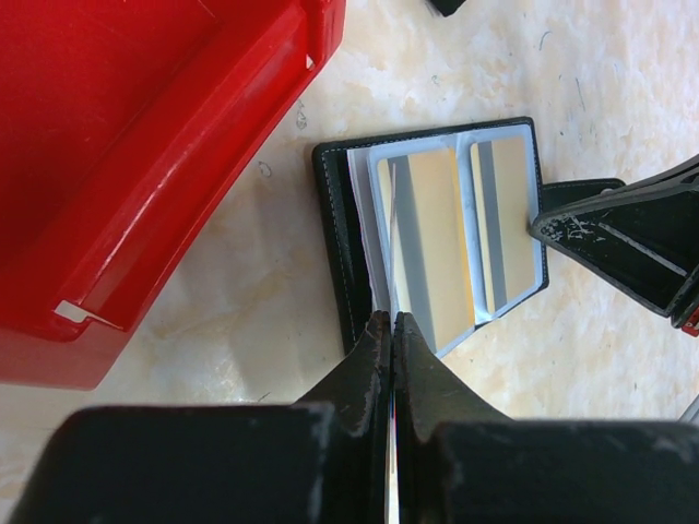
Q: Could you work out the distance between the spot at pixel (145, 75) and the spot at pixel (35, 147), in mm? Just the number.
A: 36
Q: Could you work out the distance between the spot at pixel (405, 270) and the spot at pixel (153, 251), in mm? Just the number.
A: 105
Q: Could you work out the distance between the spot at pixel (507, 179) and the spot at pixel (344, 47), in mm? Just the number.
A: 108
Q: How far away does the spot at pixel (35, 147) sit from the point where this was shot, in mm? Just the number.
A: 128
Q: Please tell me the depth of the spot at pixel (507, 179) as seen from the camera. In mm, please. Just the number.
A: 240
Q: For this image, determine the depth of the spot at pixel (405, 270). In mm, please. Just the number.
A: 193
